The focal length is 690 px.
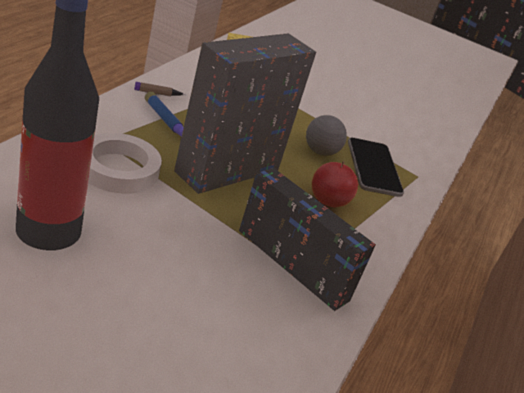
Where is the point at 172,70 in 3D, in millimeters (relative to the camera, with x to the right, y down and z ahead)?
(-163, -228, 1245)

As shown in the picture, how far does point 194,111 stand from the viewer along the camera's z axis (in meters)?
0.919

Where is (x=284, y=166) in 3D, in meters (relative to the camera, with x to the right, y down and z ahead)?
(0.035, -0.047, 1.075)

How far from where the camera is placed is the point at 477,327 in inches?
68.45

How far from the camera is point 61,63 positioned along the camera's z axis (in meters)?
0.680

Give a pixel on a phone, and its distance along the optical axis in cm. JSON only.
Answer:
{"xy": [375, 167], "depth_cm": 113.0}

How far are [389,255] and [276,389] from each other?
315 mm

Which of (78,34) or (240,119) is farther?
(240,119)

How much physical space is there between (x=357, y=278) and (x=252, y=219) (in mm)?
158

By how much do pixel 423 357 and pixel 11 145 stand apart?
1190 millimetres

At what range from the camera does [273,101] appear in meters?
0.946

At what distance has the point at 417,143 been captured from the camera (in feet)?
4.132

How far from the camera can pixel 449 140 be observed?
1.305 meters

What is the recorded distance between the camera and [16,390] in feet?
2.088

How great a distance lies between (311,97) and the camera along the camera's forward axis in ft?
4.282

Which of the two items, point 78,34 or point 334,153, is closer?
point 78,34

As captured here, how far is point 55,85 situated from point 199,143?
275 millimetres

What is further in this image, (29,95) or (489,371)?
(489,371)
